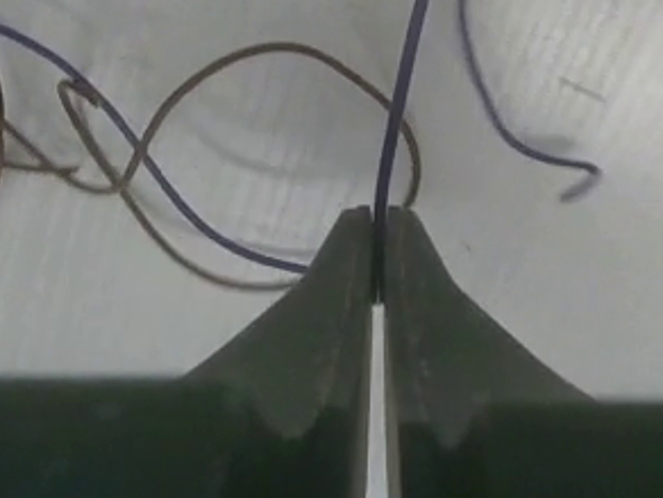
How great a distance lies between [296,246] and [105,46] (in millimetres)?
64

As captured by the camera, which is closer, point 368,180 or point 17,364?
point 368,180

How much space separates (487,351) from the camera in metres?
0.089

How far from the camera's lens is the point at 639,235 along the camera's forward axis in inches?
8.05

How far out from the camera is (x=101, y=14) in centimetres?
19.5

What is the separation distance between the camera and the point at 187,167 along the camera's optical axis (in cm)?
20.6

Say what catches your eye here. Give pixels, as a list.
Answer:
- purple cable (393,133)

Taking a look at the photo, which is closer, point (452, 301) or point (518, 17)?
point (452, 301)

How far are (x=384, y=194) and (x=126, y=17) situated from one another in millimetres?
71

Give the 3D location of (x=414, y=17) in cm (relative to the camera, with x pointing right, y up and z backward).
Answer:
(1.9, 5.2, -19.1)

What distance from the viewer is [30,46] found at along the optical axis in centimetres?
19.8

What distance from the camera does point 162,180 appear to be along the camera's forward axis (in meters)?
0.208

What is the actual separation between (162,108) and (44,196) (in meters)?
0.036

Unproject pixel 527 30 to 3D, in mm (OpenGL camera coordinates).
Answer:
(44, 49, -190)

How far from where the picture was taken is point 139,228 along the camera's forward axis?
0.212m

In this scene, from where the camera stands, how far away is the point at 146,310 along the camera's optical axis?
219 mm

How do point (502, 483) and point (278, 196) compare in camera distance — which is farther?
point (278, 196)

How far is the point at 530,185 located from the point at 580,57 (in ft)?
0.103
